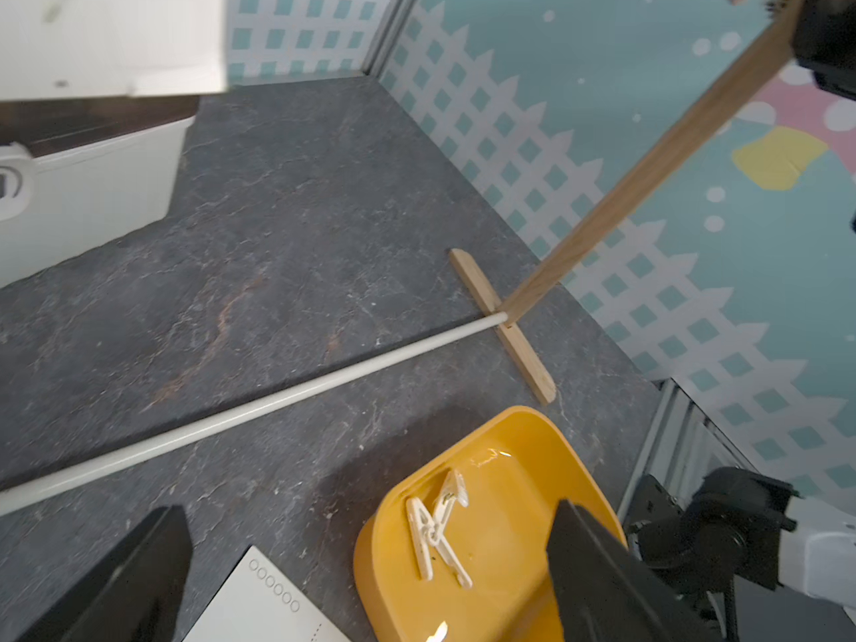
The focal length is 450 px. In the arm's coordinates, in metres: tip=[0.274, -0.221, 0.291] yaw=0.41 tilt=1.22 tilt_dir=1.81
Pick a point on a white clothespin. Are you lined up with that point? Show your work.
White clothespin: at (428, 524)
Spot straight below the gripper: (184, 639)
Gap right in the image ≈ 0.179 m
Gap up in the image ≈ 0.078 m
Image right, in the arm's axes = (cos(yaw), sin(yaw)) = (cos(0.41), sin(0.41)) = (0.917, 0.399)
Image up, in the arm's axes = (-sin(yaw), cos(yaw)) = (-0.399, 0.917)
Move = gap right · image right + gap up · image up = 0.179 · (0.917, 0.399) + 0.078 · (-0.399, 0.917) = (0.133, 0.143) m
New position = tip + move = (0.274, -0.221) + (0.133, 0.143) = (0.407, -0.078) m
Distance to move = √(0.133² + 0.143²) = 0.195 m
Lined up (within 0.02 m)? 0.195 ≥ 0.02, so no
